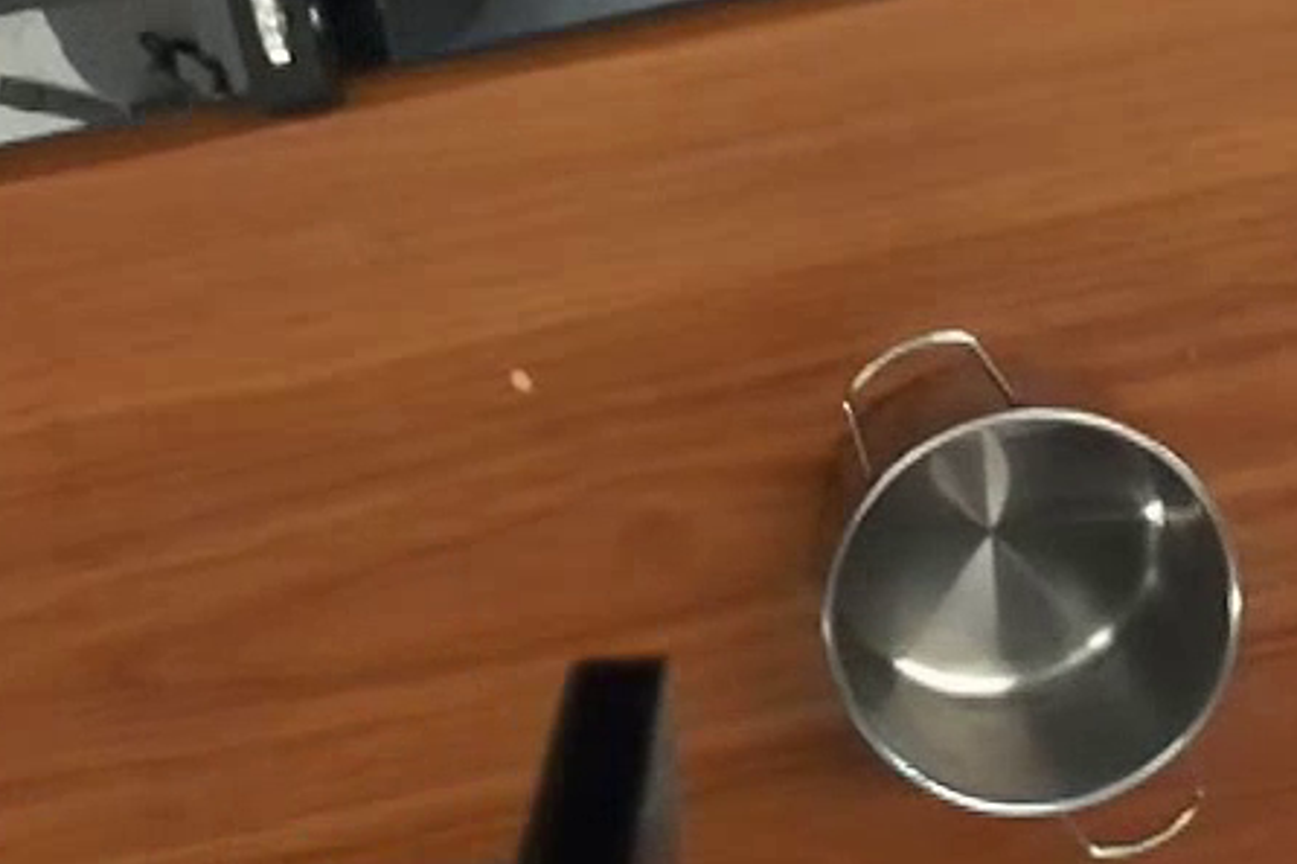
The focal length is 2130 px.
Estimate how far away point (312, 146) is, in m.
0.518
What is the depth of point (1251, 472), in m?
0.571
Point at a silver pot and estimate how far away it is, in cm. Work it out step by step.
Location: (1039, 571)
Edge pixels: (850, 507), (1209, 712)
Size in the image = √((1209 − 850)² + (712 − 507)²) = 413 px
True size ≈ 10.0 cm
Depth = focal length × true size / size in the image = 2130 × 10.0 / 413 = 51.6 cm
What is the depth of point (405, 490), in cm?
54.4
